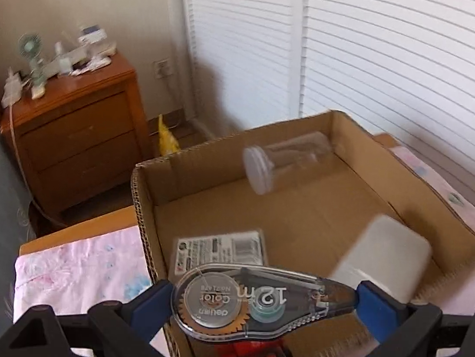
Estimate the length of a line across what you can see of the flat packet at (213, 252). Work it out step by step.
Physical size ≈ 8.7 cm
Edge pixels: (170, 262), (264, 242)
Size in the image = √((264 − 170)² + (262 − 242)²) = 96 px
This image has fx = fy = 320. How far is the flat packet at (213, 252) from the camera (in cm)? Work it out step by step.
Distance from the camera = focal length × physical size / size in the image = 320 × 8.7 / 96 = 29.0 cm
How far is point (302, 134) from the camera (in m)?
0.372
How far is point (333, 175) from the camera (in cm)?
38.6
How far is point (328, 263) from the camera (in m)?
0.295
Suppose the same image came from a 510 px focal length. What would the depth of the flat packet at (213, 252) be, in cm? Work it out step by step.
Distance from the camera = focal length × physical size / size in the image = 510 × 8.7 / 96 = 46.2 cm
